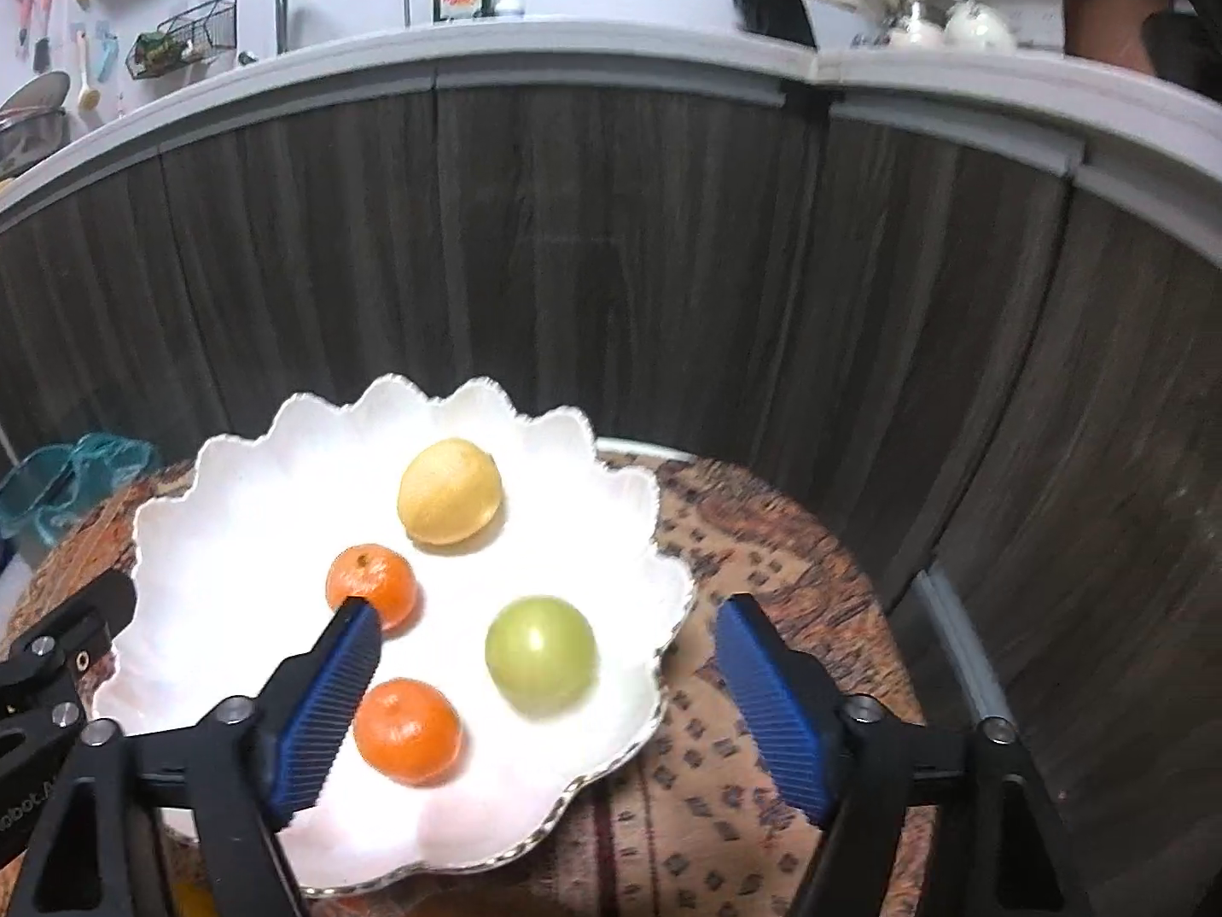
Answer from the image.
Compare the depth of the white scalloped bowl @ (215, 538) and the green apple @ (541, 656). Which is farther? the white scalloped bowl
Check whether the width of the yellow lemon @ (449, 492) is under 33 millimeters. no
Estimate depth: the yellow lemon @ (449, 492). 26.9 centimeters
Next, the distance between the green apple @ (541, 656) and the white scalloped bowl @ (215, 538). 20.3 centimeters
